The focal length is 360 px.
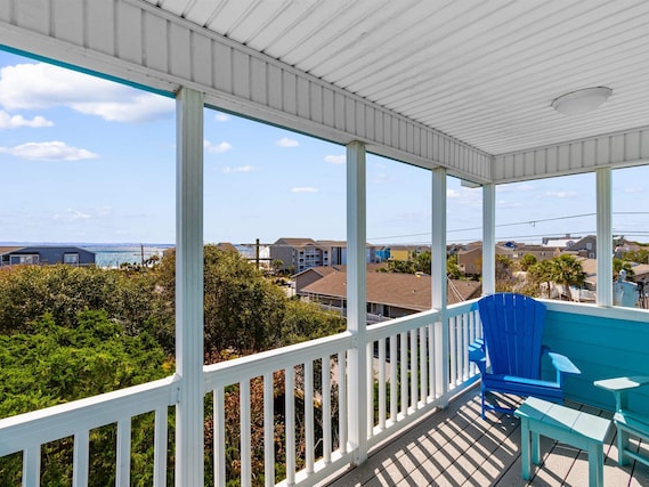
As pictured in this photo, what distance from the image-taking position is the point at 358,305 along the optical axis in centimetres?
259

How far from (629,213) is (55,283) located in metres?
4.50

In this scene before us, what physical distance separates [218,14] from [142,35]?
342mm

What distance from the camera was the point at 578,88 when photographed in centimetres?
240

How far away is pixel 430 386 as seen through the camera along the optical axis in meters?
3.35

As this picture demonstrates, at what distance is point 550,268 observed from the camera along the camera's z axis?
152 inches

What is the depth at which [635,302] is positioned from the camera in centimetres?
335

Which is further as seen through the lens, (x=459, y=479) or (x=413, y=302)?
(x=413, y=302)

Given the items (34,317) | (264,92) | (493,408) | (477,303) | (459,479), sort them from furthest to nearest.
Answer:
1. (477,303)
2. (493,408)
3. (459,479)
4. (264,92)
5. (34,317)

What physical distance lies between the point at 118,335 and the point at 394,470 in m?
1.97

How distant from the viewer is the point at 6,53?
4.57ft

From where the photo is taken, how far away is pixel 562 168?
3714mm

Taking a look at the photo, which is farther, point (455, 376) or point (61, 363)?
point (455, 376)

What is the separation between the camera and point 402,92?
97.1 inches

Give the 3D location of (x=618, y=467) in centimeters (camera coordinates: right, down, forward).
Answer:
(202, 153, 246)

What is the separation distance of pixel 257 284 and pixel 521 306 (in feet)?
8.35

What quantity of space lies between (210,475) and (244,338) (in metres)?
0.96

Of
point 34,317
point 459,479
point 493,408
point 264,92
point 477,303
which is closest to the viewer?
point 34,317

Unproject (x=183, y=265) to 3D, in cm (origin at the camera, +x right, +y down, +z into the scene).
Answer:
(-67, 10, 168)

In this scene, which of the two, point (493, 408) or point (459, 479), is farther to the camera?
point (493, 408)

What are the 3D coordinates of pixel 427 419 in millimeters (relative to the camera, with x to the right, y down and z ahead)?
(910, 1559, 3175)

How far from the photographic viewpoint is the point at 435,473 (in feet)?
7.90

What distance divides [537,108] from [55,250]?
3253 mm
